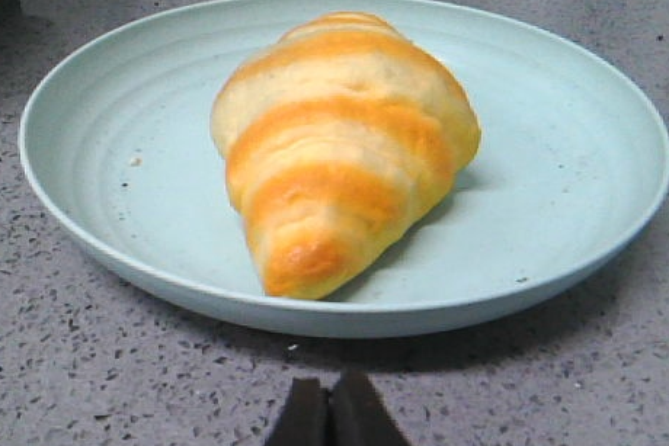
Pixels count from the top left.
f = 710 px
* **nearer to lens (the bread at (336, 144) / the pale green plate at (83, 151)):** bread
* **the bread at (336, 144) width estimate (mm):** 76
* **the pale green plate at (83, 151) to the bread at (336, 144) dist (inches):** 3.8
